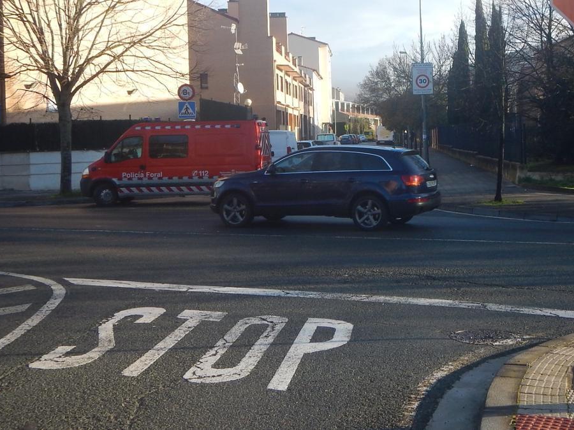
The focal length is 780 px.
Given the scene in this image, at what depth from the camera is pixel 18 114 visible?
3051cm

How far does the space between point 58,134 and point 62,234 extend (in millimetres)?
15189

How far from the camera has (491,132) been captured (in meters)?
32.7

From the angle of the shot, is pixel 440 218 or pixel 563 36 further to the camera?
pixel 563 36

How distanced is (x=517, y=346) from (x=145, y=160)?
1663cm

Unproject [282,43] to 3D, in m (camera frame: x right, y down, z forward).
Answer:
(-0.42, -15.13, 68.38)

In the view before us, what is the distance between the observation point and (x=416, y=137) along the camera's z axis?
54.8m

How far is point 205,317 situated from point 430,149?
59.8 meters

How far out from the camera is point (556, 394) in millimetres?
5249

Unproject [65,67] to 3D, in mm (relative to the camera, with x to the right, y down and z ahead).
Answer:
(-7071, -4701, 24818)

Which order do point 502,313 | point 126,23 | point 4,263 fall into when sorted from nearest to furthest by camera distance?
1. point 502,313
2. point 4,263
3. point 126,23

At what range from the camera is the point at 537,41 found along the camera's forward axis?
2497 cm

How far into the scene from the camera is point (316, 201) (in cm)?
1519

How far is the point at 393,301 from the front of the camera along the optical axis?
871 cm

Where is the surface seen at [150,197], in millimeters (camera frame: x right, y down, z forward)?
(-4202, -529, 23863)

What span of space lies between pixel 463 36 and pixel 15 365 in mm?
34007

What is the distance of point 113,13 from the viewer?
26.3 meters

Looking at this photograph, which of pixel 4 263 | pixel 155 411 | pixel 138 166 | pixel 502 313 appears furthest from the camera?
pixel 138 166

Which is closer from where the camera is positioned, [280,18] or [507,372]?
[507,372]

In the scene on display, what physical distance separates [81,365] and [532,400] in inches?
141

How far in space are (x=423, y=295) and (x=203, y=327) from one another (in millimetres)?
2773

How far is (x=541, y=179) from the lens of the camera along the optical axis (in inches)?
985

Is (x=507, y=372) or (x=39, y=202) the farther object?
(x=39, y=202)
